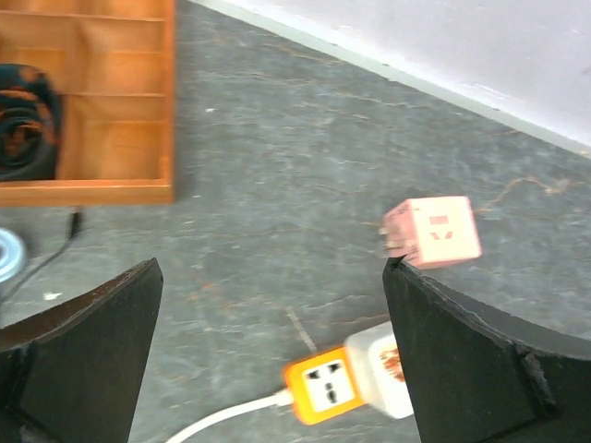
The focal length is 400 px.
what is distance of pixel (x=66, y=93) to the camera Roughly 13.1 in.
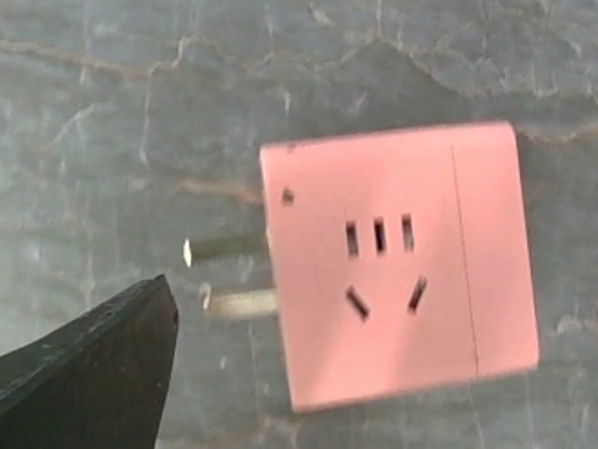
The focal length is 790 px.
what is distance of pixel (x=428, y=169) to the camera Roughly 6.9 in.
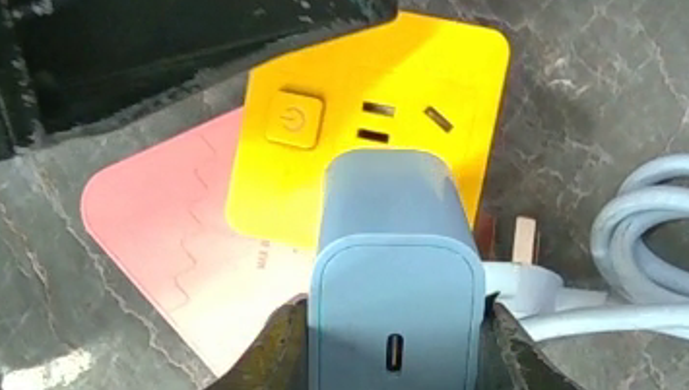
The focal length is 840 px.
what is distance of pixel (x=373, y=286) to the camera Roughly 5.1 in.
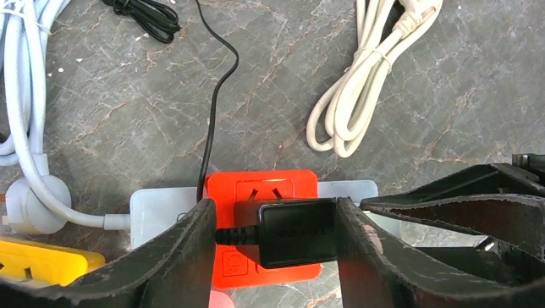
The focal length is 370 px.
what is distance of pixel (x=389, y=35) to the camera Roughly 10.9 in.
